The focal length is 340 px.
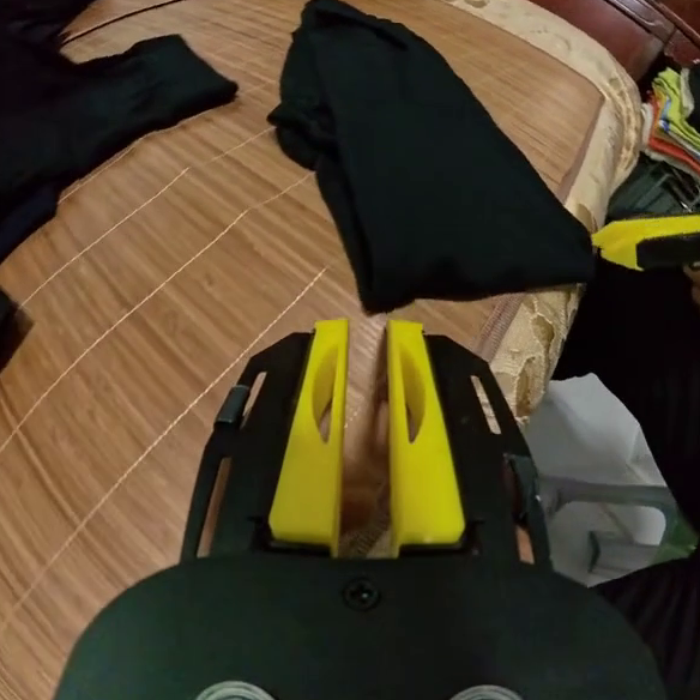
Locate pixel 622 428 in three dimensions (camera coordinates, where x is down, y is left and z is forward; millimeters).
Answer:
(313, -1031, 1011)

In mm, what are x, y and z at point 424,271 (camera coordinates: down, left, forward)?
(-59, -56, 245)

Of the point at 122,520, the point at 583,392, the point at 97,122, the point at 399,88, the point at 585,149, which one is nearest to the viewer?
the point at 122,520

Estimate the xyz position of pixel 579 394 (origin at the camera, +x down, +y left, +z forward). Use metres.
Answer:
(0.173, -0.838, 1.061)

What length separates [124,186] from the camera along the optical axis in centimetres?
24.5

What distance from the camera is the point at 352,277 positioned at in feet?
0.81

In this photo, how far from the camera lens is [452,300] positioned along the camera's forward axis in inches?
10.11

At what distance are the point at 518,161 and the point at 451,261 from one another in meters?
0.19

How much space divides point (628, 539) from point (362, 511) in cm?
121.2

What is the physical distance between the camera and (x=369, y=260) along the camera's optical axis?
246 millimetres

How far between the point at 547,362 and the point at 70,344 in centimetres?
38.1

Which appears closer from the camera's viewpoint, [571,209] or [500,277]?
[500,277]

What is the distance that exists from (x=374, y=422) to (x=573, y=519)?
114.8 cm

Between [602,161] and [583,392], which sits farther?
[583,392]

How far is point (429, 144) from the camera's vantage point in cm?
29.1

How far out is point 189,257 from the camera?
0.761ft

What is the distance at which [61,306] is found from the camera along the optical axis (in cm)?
19.8

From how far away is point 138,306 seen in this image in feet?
0.69

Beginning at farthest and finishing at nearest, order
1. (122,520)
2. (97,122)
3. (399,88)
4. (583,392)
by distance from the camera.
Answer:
(583,392)
(399,88)
(97,122)
(122,520)

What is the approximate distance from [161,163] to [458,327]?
0.30 meters

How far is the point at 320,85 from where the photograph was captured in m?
0.32

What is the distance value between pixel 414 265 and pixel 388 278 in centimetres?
2.4

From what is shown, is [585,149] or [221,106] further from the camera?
[585,149]
